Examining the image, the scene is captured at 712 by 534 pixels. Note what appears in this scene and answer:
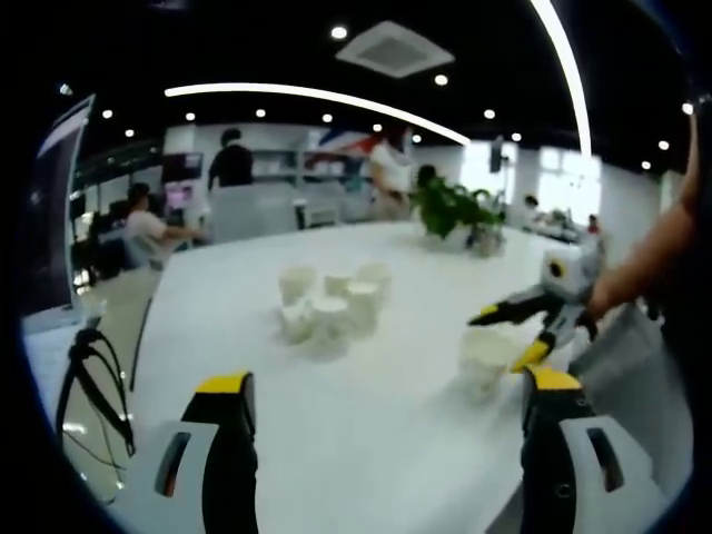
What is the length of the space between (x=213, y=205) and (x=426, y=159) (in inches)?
250.25

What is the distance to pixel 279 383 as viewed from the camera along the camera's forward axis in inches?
10.79

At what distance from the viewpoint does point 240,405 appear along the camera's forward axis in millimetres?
74

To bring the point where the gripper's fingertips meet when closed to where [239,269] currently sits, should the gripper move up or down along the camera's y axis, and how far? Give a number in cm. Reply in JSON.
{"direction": "up", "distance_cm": 6.0}

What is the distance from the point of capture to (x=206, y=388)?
0.261ft

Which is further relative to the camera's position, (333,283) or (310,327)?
(333,283)

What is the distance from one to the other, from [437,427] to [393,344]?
17.0 centimetres

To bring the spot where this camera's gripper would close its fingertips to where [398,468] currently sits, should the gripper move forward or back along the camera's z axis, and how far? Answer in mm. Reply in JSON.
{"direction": "forward", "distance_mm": 51}

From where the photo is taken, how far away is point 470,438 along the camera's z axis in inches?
8.09

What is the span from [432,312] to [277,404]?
34.8cm

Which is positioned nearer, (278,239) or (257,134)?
(278,239)

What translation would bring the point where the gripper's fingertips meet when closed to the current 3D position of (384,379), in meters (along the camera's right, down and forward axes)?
(0.011, 0.095, 0.177)

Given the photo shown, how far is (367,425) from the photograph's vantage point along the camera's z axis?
0.748ft

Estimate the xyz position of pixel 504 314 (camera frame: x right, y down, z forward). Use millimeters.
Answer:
(175, 57, 293)

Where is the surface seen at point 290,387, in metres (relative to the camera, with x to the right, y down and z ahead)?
(-0.115, 0.151, 0.270)

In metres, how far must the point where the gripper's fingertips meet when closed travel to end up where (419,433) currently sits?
0.167

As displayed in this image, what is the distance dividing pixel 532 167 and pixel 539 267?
5042mm

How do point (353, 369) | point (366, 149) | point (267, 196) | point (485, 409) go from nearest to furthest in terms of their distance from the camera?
point (485, 409) < point (353, 369) < point (267, 196) < point (366, 149)

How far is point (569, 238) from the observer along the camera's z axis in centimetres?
235.6

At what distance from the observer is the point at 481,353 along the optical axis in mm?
240

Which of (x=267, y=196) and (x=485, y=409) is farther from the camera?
(x=267, y=196)

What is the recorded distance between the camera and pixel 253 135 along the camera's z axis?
3.921 meters

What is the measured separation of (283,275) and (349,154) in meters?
6.004

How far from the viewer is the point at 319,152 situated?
16.560ft

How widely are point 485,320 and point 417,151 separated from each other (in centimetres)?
701.6

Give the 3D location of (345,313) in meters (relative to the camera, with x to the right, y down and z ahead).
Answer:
(-0.045, 0.055, 0.318)

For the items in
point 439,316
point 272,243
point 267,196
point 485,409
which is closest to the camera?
point 485,409
